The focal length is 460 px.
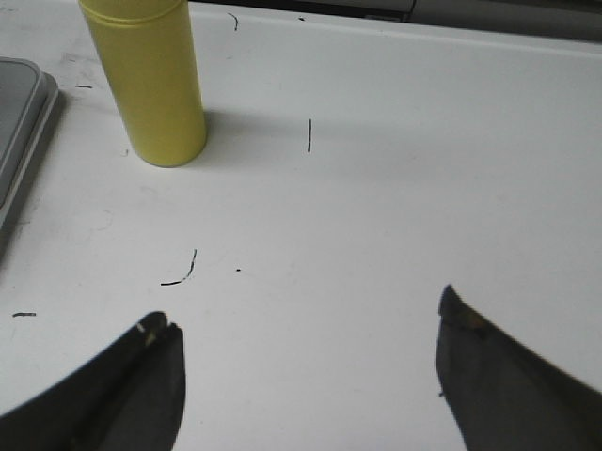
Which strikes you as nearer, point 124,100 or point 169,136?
point 124,100

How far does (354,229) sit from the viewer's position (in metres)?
0.378

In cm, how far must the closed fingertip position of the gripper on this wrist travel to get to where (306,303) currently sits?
22.9

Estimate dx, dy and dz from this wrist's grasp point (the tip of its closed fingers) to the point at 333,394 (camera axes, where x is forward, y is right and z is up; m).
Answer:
(0.196, 0.021, -0.089)

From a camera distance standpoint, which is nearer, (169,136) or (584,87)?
(169,136)

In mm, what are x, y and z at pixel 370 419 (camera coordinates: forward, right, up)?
(307, 47, -135)

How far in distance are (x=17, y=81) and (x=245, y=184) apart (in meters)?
0.199

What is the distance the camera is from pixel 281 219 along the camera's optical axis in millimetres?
377

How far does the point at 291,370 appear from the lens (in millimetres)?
319

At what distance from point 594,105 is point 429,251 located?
261 mm

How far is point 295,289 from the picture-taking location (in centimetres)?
34.8

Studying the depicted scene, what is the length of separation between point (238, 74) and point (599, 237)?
35.4cm

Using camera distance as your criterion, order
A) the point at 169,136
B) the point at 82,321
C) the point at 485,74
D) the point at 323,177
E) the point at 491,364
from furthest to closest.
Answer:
the point at 485,74
the point at 323,177
the point at 169,136
the point at 82,321
the point at 491,364

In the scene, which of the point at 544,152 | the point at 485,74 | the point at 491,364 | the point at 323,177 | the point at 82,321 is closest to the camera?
the point at 491,364

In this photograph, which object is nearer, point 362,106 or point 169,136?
point 169,136

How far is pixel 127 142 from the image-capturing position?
40.0cm

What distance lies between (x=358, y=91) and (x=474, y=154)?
12.5 centimetres

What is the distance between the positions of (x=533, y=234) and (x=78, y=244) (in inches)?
14.33

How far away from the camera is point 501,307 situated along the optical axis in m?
0.355

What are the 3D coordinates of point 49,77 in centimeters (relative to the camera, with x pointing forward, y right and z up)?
(39.8, -21.2, 11.7)

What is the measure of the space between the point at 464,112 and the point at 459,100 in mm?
16

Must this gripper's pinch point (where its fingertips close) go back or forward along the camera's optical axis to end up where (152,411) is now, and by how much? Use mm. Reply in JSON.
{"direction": "back", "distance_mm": 20}

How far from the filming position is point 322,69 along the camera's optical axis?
467 millimetres

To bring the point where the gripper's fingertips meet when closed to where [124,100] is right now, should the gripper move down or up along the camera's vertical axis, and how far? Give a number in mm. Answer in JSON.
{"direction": "up", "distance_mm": 112}

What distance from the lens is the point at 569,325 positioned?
1.156 feet

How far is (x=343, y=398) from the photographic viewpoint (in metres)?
0.312

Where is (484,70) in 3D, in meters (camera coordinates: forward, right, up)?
(0.485, 0.194, 0.149)
